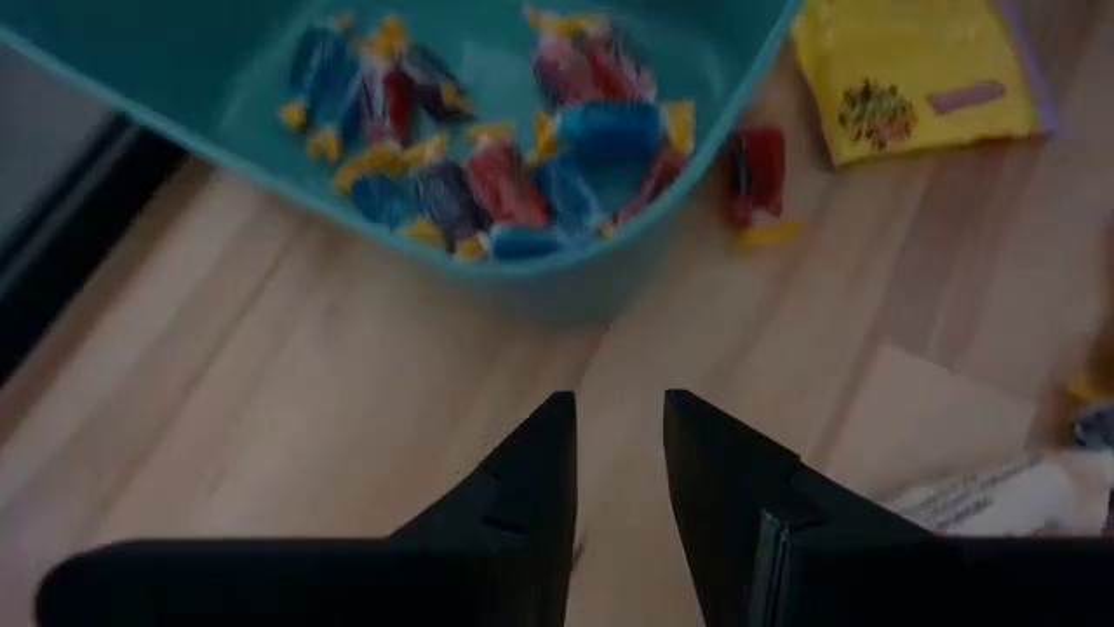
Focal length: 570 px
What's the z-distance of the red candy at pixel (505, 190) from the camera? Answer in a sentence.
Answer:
It's roughly 0.18 metres from the lens.
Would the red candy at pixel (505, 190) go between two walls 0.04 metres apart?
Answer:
Yes.
